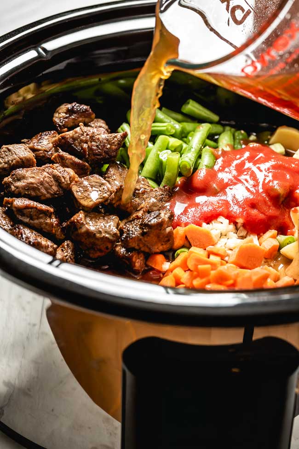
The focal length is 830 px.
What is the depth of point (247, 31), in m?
0.488
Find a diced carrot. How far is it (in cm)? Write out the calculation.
Position in the image: (247, 256)
Endpoints: (229, 258), (264, 253)
Size in the image = √((264 − 229)² + (258 − 253)²) = 35 px
Physical size ≈ 2.2 cm
Distance from the camera = focal length × physical size / size in the image = 830 × 2.2 / 35 = 52.2 cm
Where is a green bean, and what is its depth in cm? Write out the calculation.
Position in the image: (193, 149)
Endpoints: (182, 174), (206, 123)
Size in the image = √((206 − 182)² + (174 − 123)²) = 56 px
Physical size ≈ 4.1 cm
Distance from the camera = focal length × physical size / size in the image = 830 × 4.1 / 56 = 60.8 cm
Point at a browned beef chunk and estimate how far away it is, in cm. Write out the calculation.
Position in the image: (40, 182)
Endpoints: (4, 184), (76, 178)
Size in the image = √((76 − 4)² + (184 − 178)²) = 72 px
Physical size ≈ 4.6 cm
Distance from the camera = focal length × physical size / size in the image = 830 × 4.6 / 72 = 53.0 cm
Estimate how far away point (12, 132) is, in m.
0.580
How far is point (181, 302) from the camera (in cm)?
39.6
